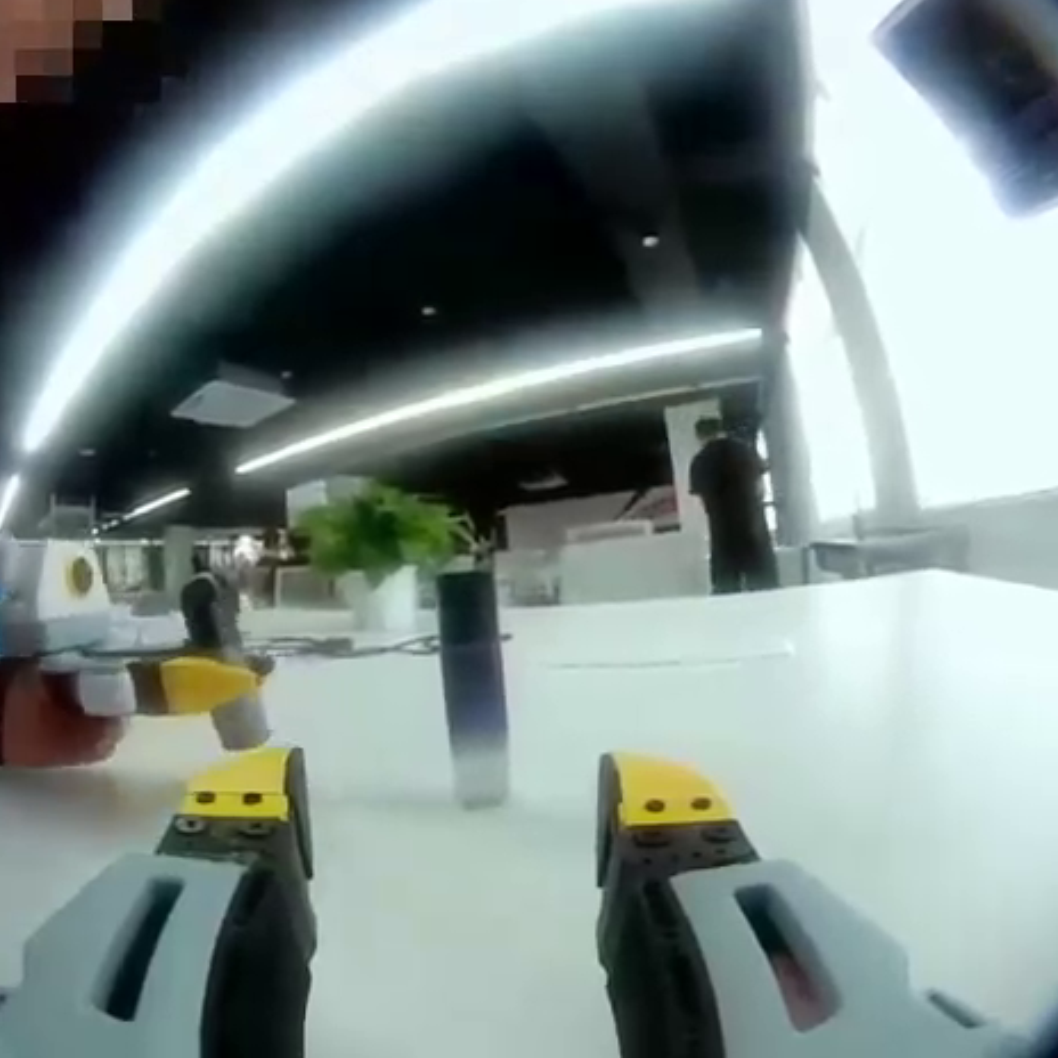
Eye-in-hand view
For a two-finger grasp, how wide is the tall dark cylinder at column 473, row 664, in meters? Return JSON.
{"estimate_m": 0.028}

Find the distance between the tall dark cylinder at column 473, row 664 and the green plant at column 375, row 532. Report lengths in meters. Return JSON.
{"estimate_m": 0.746}

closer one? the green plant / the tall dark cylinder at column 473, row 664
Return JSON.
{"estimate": "tall dark cylinder"}

